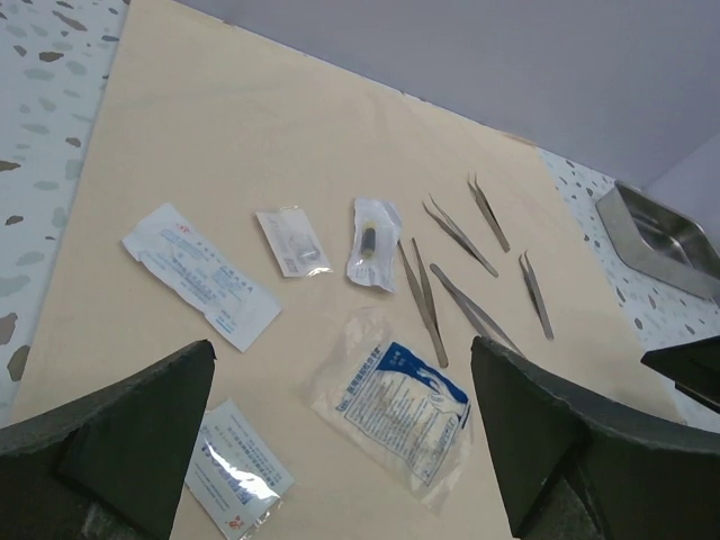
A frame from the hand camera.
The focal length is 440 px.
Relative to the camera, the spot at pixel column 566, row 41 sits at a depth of 59.7 centimeters.
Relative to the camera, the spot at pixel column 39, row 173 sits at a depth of 29.8 centimeters.
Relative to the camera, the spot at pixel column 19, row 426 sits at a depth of 8.1 centimeters.
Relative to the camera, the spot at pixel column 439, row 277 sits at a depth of 43.1 centimeters.
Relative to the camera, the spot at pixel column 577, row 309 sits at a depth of 51.6 centimeters.
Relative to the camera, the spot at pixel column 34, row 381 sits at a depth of 22.9 centimeters.
